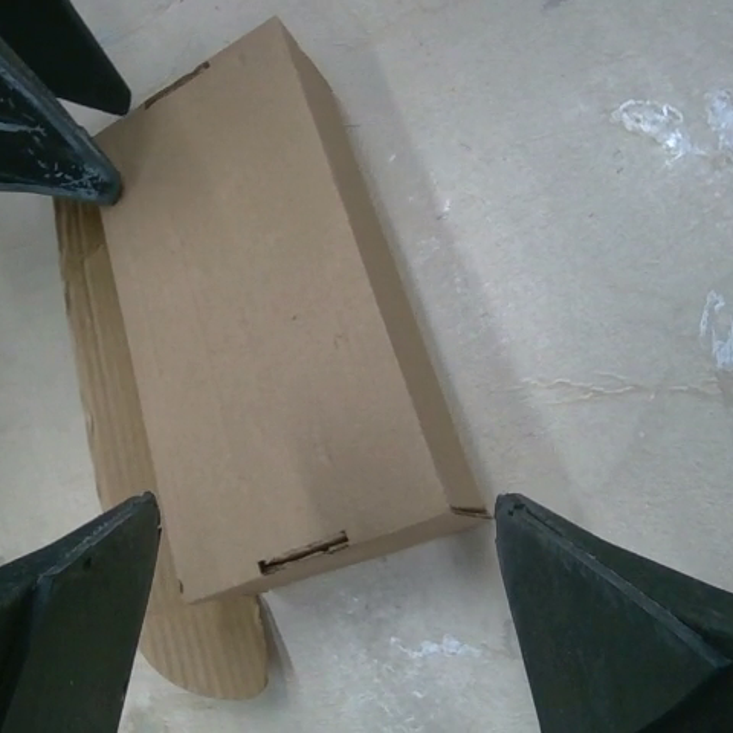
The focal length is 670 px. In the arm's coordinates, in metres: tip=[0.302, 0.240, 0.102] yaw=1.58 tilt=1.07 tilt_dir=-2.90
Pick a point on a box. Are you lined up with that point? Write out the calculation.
Box: at (312, 472)
Spot straight below the gripper: (384, 497)
Error right in the picture ≈ -0.022 m
Error up in the picture ≈ 0.007 m
Picture right, in the arm's axes = (cos(yaw), sin(yaw)) = (cos(1.58), sin(1.58)) = (-0.009, 1.000)
Picture up, in the arm's axes = (-sin(yaw), cos(yaw)) = (-1.000, -0.009)
Move = error right × picture right + error up × picture up = -0.022 × (-0.009, 1.000) + 0.007 × (-1.000, -0.009) = (-0.007, -0.022) m
New position = tip + move = (0.302, 0.240) + (-0.007, -0.022) = (0.295, 0.218) m
Distance to move = √((-0.007)² + (-0.022)²) = 0.023 m
Lined up (within 0.02 m)? 0.023 ≥ 0.02, so no
